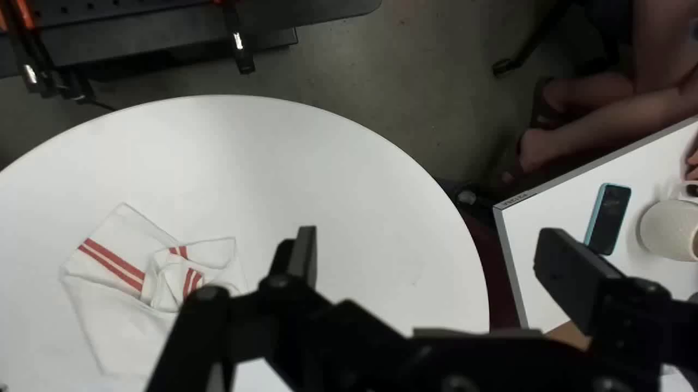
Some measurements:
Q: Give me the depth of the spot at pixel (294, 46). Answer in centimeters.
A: Depth: 129.7 centimeters.
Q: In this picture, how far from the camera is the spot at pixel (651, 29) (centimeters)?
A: The camera is 100.1 centimeters from the spot at pixel (651, 29).
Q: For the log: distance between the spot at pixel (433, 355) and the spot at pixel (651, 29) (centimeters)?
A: Roughly 126.3 centimeters.
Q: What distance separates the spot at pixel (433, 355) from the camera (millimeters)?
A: 81 millimeters or so.
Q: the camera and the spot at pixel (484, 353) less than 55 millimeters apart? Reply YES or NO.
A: NO
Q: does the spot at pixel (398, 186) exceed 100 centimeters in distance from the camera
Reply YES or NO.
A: NO
